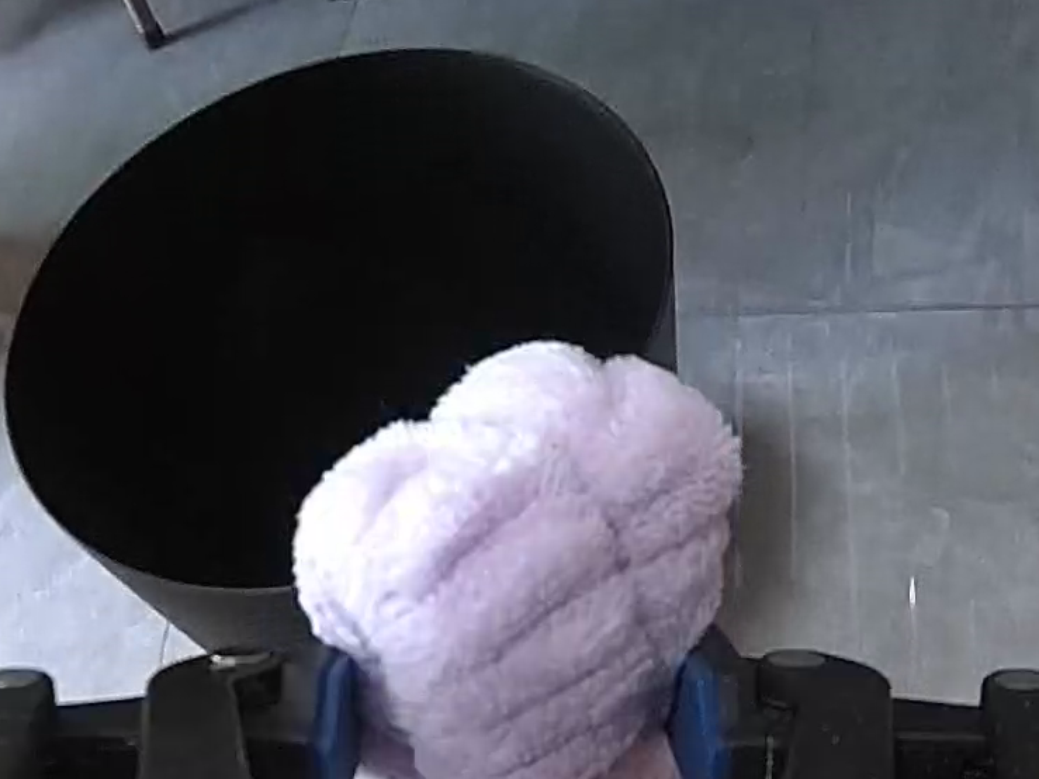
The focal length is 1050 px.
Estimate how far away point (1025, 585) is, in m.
0.48
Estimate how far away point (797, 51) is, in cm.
75.1
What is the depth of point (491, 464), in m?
0.11
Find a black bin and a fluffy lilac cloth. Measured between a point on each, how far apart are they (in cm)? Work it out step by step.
Black bin: at (286, 280), depth ≈ 42.5 cm
Fluffy lilac cloth: at (512, 558), depth ≈ 10.5 cm
Offset in the image plane ≈ 11.0 cm
Depth offset = 42.5 - 10.5 = 32.0 cm
Straight-line distance = sqrt(offset in the image plane^2 + depth offset^2) = sqrt(11.0^2 + 32.0^2) = 33.8 cm
